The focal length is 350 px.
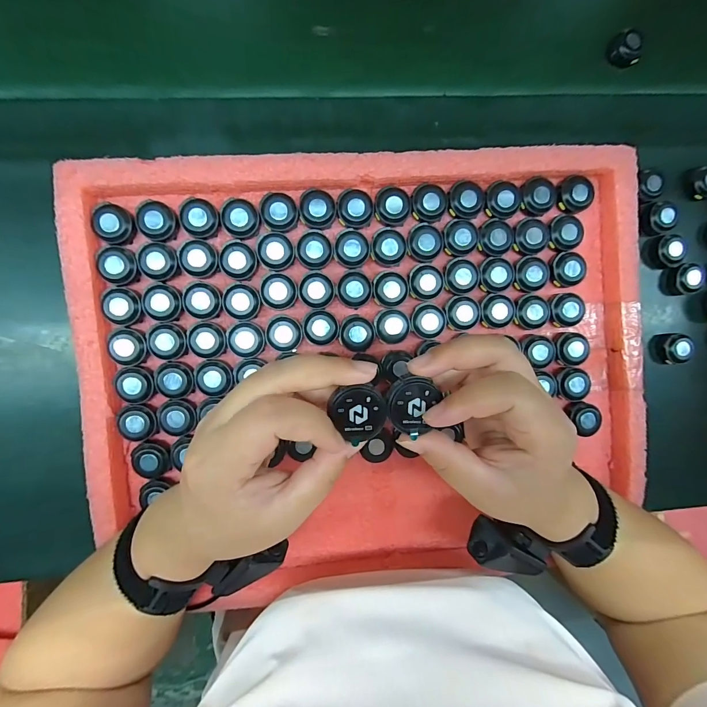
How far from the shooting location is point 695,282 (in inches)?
13.04

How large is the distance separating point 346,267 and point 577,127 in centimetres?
27.1

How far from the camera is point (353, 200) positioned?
27.8 centimetres

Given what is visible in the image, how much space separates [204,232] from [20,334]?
0.185 meters

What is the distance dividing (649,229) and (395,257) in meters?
0.253

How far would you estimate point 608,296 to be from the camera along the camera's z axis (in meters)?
0.308

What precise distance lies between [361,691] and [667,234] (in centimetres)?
44.2

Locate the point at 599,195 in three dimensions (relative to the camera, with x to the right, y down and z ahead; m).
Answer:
(0.215, -0.138, 0.305)

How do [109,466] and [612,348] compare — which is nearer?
[109,466]

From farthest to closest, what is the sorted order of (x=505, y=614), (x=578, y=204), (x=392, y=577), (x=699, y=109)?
(x=699, y=109), (x=578, y=204), (x=392, y=577), (x=505, y=614)

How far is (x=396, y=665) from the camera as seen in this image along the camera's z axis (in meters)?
0.204

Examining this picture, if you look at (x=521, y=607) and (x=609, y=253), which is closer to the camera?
(x=521, y=607)

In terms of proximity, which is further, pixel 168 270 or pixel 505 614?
pixel 168 270

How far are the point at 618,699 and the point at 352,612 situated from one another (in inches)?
6.05

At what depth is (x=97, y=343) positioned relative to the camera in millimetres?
267

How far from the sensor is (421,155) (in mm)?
278

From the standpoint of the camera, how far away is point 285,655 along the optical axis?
0.700ft

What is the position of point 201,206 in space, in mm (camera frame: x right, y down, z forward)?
(-117, -113, 268)

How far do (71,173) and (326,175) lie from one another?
185mm

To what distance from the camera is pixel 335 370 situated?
0.544ft

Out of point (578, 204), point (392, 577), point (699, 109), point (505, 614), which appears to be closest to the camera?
point (505, 614)

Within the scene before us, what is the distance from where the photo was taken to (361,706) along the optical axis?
190 millimetres

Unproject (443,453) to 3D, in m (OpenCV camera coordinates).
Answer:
(0.047, 0.052, 0.181)
